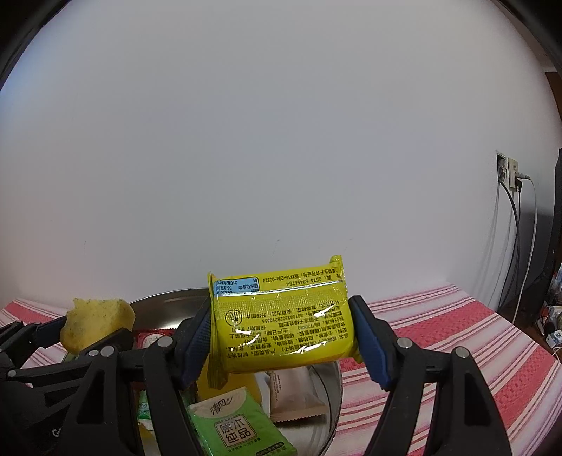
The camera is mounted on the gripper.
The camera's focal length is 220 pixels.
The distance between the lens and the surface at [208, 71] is 23.6cm.
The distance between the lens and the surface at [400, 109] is 27.3cm.
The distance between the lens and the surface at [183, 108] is 25.2cm.
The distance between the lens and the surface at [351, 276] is 34.4cm.
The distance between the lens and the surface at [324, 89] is 26.0cm.
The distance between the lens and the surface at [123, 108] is 23.3cm.
